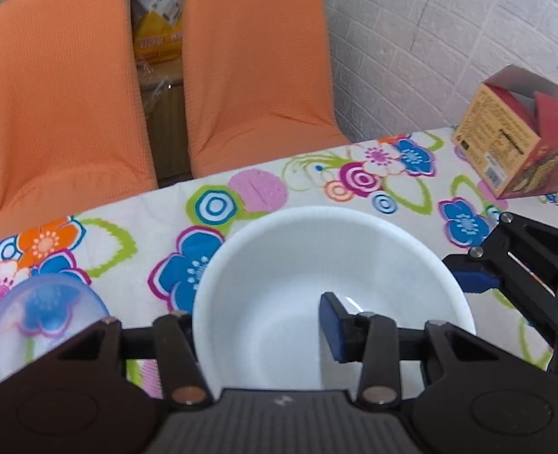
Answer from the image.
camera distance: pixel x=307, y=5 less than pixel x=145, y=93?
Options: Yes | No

Yes

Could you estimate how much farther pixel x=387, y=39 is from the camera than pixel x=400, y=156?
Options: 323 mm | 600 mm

323 mm

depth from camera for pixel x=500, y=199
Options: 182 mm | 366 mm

366 mm

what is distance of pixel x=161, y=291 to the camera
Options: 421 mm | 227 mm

227 mm

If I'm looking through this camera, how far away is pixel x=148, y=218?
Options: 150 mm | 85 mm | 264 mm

264 mm

